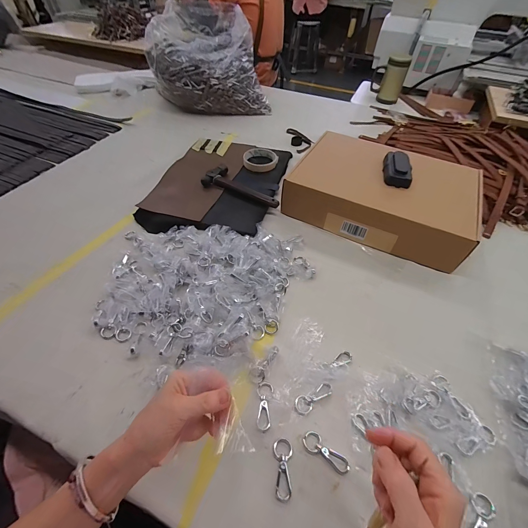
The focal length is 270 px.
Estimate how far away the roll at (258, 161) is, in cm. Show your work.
Opposite edges: (242, 159), (278, 159)
Physical size across the line of sight ≈ 9.4 cm
Apparent size = 278 − 242 = 36 px
Distance = focal length × physical size / apparent size = 270 × 9.4 / 36 = 70.5 cm
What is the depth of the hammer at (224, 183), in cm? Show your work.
Opposite edges: (201, 178), (279, 202)
Physical size across the line of sight ≈ 18.7 cm
Apparent size = √((279 − 201)² + (202 − 178)²) = 82 px
Distance = focal length × physical size / apparent size = 270 × 18.7 / 82 = 61.6 cm
